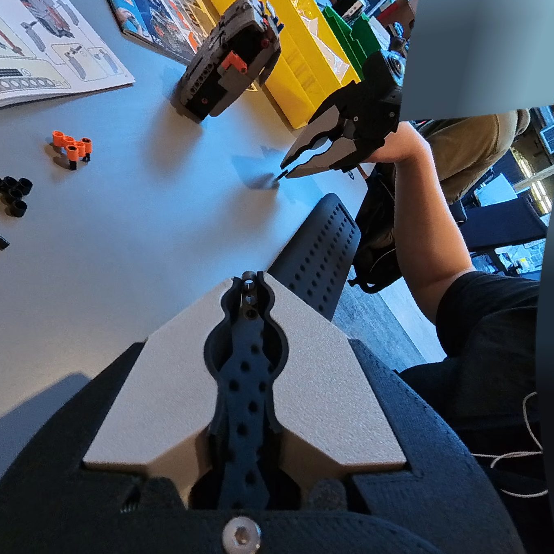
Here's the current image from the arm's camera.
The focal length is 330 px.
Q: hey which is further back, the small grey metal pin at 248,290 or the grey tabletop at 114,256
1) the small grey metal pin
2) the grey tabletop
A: 2) the grey tabletop
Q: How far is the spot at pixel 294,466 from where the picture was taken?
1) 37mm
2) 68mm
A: 2) 68mm
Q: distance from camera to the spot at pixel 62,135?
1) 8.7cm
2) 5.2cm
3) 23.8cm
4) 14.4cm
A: 3) 23.8cm
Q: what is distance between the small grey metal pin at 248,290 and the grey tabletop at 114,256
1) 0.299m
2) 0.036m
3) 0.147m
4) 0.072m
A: 3) 0.147m
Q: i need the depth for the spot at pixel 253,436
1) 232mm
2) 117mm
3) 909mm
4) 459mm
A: 1) 232mm
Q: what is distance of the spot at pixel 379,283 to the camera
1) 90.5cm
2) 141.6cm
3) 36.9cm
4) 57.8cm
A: 2) 141.6cm
